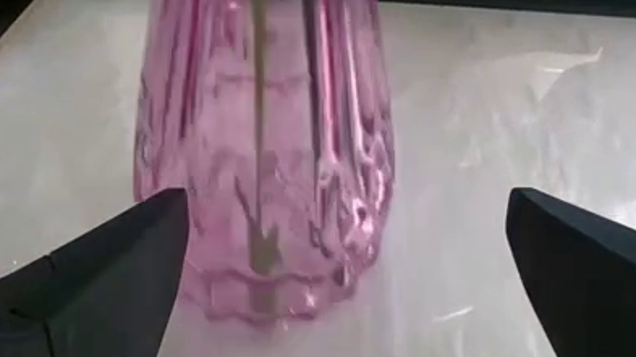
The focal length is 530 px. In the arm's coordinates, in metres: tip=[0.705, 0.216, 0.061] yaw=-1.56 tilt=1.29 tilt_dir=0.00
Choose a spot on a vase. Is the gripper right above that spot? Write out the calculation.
Vase: pixel (279, 251)
Spot straight below the gripper: (348, 316)
Gap right in the picture ≈ -0.018 m
Gap up in the picture ≈ 0.010 m
Picture right, in the arm's axes = (cos(yaw), sin(yaw)) = (cos(-1.56), sin(-1.56)) = (0.011, -1.000)
Picture up, in the arm's axes = (-sin(yaw), cos(yaw)) = (1.000, 0.011)
Move = gap right * picture right + gap up * picture up = -0.018 * (0.011, -1.000) + 0.010 * (1.000, 0.011) = (0.010, 0.018) m
New position = tip + move = (0.705, 0.216) + (0.010, 0.018) = (0.715, 0.234) m
Length of the move = sqrt(0.010^2 + 0.018^2) = 0.021 m
Lined up (within 0.02 m)? 0.021 >= 0.02, so no
